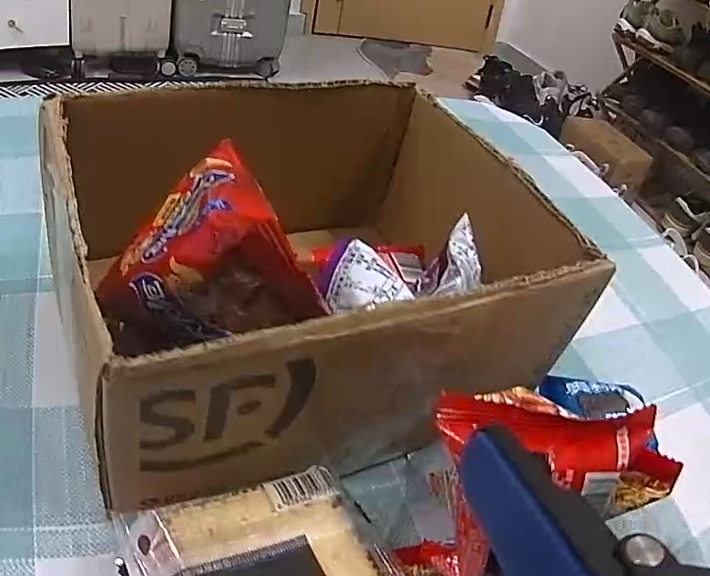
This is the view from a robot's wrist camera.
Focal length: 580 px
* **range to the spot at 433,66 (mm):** 2358
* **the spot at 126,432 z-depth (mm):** 152
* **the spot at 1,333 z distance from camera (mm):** 251
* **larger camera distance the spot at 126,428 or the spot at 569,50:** spot at 569,50
